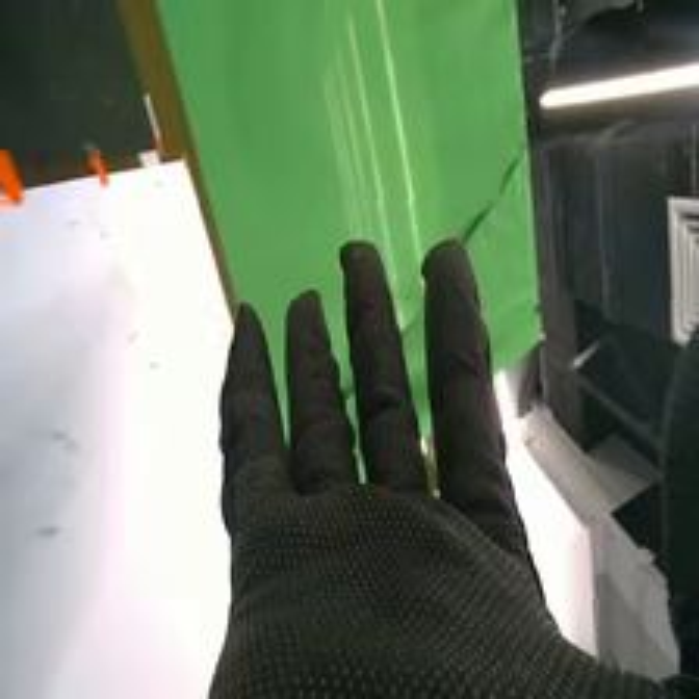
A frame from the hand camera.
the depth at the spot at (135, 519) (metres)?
0.215 m
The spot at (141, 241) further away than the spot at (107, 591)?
Yes
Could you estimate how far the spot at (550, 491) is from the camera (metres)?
3.124 m
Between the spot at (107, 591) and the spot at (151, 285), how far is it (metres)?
0.160 m
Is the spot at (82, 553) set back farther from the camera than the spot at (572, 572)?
No
